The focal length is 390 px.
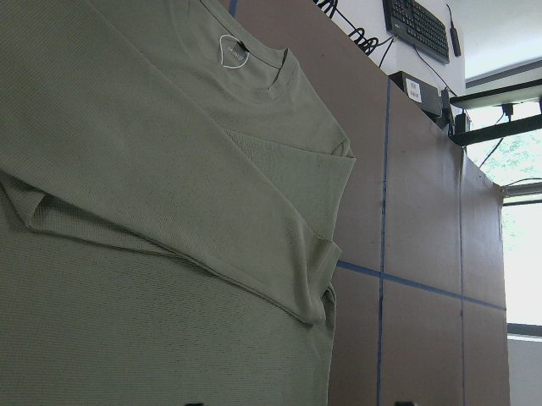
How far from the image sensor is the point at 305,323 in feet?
1.714

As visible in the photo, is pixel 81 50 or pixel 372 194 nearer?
pixel 81 50

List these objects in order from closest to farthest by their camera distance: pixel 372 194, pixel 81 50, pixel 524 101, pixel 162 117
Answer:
pixel 81 50, pixel 162 117, pixel 372 194, pixel 524 101

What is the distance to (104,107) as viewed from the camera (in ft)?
1.161

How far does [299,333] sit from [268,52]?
14.81 inches

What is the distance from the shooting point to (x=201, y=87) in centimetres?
43.8

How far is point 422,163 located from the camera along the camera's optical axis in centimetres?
87.7

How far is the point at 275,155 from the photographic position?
20.39 inches

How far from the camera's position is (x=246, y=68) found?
0.496 m

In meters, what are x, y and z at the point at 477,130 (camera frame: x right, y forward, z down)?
(0.602, 1.152, -0.219)

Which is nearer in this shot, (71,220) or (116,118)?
(71,220)

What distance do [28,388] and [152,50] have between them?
318 mm

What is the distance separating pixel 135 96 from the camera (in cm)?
37.8

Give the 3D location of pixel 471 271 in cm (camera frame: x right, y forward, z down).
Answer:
(52.4, 103.3, 17.3)

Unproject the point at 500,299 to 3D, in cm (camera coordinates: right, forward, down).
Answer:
(70.1, 120.0, 28.9)

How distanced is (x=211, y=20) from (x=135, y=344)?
362mm

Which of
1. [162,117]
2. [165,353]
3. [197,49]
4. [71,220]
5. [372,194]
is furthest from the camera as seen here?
[372,194]

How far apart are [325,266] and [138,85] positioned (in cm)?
33.1

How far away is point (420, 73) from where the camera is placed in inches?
47.29

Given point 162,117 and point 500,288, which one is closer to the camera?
point 162,117

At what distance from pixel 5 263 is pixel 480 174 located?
4.047 feet

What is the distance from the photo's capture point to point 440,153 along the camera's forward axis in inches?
38.11

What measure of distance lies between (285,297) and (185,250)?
16.1cm
